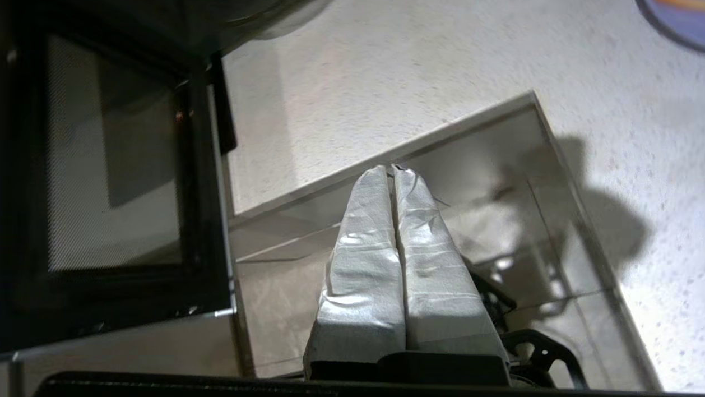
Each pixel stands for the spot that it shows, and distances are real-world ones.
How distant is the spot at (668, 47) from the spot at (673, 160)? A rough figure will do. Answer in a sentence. A string stretched from the spot at (673, 160) to the spot at (668, 47) would measure 11 cm.
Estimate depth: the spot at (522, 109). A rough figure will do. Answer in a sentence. The estimated depth of the spot at (522, 109) from the camera is 38 cm.
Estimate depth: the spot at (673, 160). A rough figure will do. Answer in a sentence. Seen from the camera, the spot at (673, 160) lies at a depth of 33 cm.
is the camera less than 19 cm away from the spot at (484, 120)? no
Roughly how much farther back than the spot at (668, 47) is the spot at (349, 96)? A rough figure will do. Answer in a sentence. Compared with the spot at (668, 47), the spot at (349, 96) is farther from the lens by 13 cm.
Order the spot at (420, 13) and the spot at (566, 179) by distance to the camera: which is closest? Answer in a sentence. When the spot at (420, 13) and the spot at (566, 179) are compared by distance to the camera, the closer is the spot at (566, 179).
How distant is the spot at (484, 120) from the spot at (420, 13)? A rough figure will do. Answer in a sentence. Taking depth into account, the spot at (420, 13) and the spot at (484, 120) are 16 cm apart.
